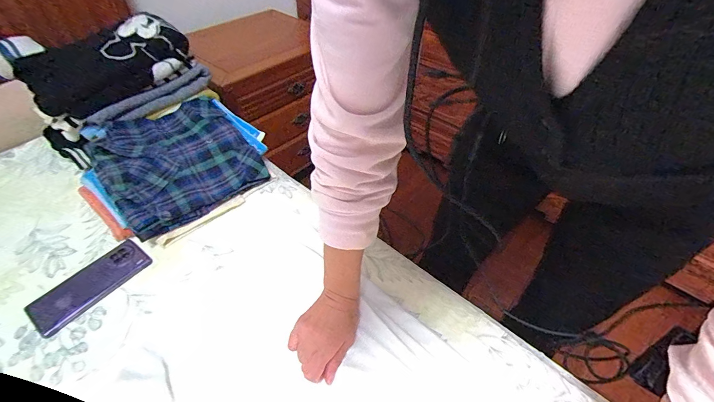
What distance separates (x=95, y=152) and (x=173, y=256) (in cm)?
27.1

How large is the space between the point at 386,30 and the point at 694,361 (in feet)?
1.209

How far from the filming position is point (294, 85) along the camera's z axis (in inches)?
48.63

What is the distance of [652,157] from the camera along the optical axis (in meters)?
0.363

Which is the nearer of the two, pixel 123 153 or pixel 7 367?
pixel 7 367

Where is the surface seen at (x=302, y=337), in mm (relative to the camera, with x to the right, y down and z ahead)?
(-74, 184, 455)

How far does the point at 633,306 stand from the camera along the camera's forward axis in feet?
1.538

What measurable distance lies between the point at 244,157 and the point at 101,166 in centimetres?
26.0

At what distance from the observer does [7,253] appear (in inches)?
24.60

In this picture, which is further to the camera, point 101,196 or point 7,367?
point 101,196

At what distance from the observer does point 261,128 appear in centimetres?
119.0

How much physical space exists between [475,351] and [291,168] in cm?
105.9

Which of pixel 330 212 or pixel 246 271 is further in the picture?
pixel 246 271

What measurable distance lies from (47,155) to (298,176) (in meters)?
0.814

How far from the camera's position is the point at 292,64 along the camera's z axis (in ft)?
4.059

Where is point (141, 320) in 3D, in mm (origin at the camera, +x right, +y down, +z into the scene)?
(-334, 185, 522)

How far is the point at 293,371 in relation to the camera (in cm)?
53.3

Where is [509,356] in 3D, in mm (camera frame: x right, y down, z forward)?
(211, 214, 465)

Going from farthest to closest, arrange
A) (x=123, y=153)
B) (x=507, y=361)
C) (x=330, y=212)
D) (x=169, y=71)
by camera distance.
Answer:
(x=169, y=71) > (x=123, y=153) > (x=507, y=361) > (x=330, y=212)

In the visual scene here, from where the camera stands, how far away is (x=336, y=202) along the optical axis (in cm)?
39.5

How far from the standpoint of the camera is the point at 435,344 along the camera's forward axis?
18.81 inches

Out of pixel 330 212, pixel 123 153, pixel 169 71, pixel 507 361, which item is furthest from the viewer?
pixel 169 71

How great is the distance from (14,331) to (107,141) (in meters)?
0.366
